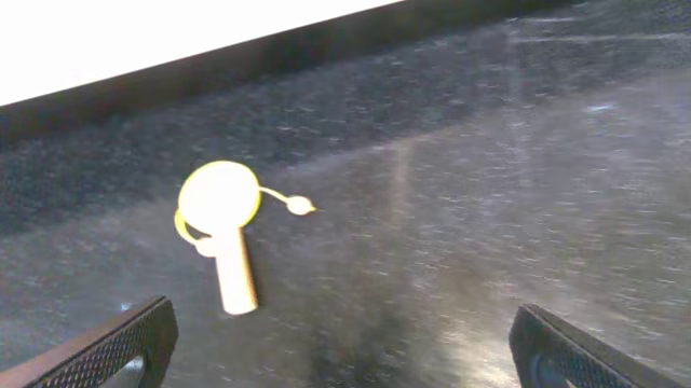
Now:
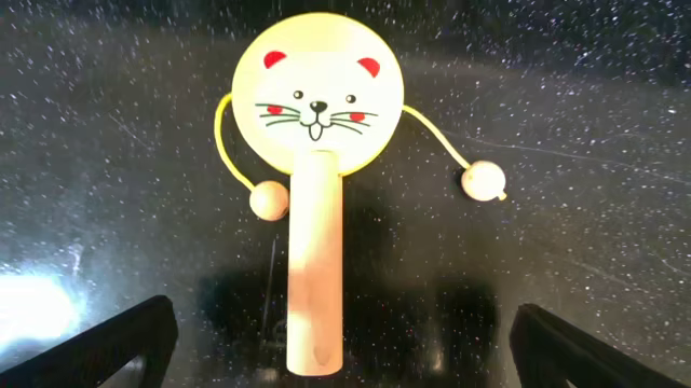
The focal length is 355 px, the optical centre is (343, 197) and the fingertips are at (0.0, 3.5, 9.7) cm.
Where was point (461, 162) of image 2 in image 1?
[287, 201]
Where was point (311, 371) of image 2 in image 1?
[238, 309]
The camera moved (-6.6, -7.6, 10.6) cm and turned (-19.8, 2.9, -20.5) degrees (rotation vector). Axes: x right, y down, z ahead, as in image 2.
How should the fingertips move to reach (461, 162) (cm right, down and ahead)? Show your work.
Match in image 1: (287, 201)
Lens distortion: small
Without the rotation = (287, 201) rotated by (19.8, -2.9, 20.5) degrees = (290, 50)
Parallax in x = 290 − 461 = -171 px
Pixels from centre = 290 − 343 = -53 px
Depth = (focal length × move right − pixels from centre × move ahead) ÷ parallax = (355 × (-6.6) − (-53) × 10.6) ÷ (-171) = (-2343 − (-561.8)) ÷ (-171) = -1781.2 ÷ (-171) = 10.4 cm
Right of the camera = (x − centre x) × depth ÷ focal length = (461 − 343) × 10.4 ÷ 355 = 3.5 cm
Down from the camera = (y − centre y) × depth ÷ focal length = (162 − 197) × 10.4 ÷ 355 = -1.0 cm
Offset = (right, down, depth) − fingertips = (3.5, -1.0, 10.4) − (0.0, 3.5, 9.7) = (3.5, -4.5, 0.7) cm
Between the fingers? no
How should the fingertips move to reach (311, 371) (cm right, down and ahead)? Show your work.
Match in image 1: (238, 309)
Lens distortion: small
Without the rotation = (238, 309) rotated by (19.8, -2.9, 20.5) degrees = (211, 140)
Parallax in y = 140 − 371 = -231 px
Pixels from centre = 140 − 197 = -57 px
Depth = (focal length × move down − pixels from centre × move ahead) ÷ parallax = (355 × (-7.6) − (-57) × 10.6) ÷ (-231) = (-2698 − (-604.2)) ÷ (-231) = -2093.8 ÷ (-231) = 9.1 cm
Right of the camera = (x − centre x) × depth ÷ focal length = (311 − 343) × 9.1 ÷ 355 = -0.8 cm
Down from the camera = (y − centre y) × depth ÷ focal length = (371 − 197) × 9.1 ÷ 355 = 4.5 cm
Offset = (right, down, depth) − fingertips = (-0.8, 4.5, 9.1) − (0.0, 3.5, 9.7) = (-0.8, 1.0, -0.6) cm
Between the fingers? yes
